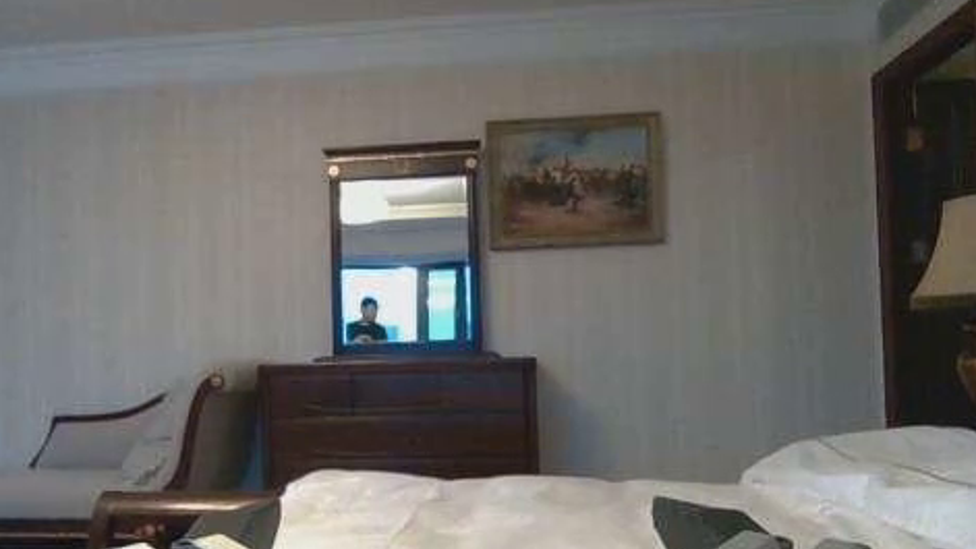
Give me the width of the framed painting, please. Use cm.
79 centimeters

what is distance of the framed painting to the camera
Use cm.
375 centimeters

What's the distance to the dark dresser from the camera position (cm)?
329 centimeters

